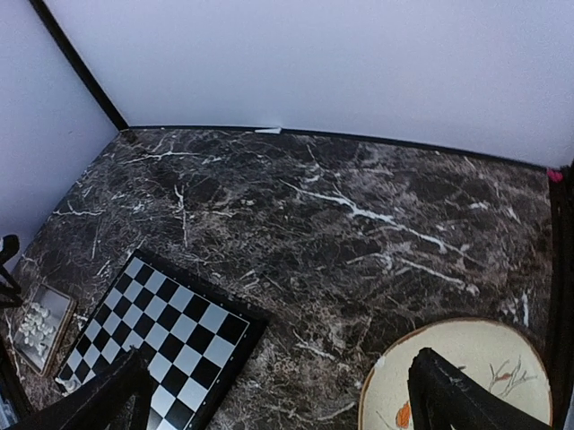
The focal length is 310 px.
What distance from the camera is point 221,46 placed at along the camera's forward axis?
1.694ft

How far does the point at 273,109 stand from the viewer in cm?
59.5

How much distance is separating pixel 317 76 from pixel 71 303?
0.603 m

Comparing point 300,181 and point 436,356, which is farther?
point 300,181

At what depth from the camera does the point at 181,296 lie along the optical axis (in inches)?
15.74

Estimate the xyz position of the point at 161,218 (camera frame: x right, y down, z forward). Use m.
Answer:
(-0.217, 0.005, 0.544)

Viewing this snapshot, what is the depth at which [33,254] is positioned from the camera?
25.49 inches

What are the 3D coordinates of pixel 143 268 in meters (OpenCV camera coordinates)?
(-0.216, 0.084, 0.456)

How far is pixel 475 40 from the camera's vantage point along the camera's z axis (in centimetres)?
30.2

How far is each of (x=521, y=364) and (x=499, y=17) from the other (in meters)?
0.399

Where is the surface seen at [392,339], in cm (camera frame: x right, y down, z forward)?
(12.3, 13.4, 29.8)

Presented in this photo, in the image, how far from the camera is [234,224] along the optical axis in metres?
0.475

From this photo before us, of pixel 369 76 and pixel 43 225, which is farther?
pixel 43 225

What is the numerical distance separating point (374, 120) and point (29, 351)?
0.806 metres

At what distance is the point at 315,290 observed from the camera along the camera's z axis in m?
0.365

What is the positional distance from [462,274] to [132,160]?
0.757 metres

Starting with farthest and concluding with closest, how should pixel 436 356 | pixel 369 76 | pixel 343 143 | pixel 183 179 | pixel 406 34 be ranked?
pixel 183 179, pixel 343 143, pixel 369 76, pixel 406 34, pixel 436 356

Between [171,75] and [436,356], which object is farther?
[171,75]

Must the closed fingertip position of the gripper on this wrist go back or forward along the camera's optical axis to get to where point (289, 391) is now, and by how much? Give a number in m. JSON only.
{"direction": "forward", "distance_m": 0.204}

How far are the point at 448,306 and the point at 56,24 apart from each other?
3.728 ft

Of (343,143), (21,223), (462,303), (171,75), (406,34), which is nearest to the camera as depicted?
(462,303)

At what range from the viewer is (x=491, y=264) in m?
0.304

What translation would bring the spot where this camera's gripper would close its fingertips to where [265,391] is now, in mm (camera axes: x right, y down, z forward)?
(-16, 144, 212)

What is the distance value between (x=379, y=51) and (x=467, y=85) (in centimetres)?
13.9

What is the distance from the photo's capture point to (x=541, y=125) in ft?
1.083

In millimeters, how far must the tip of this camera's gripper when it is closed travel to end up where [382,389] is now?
221

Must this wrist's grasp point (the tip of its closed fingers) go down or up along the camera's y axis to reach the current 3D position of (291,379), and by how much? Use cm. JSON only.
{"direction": "down", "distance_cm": 12.8}
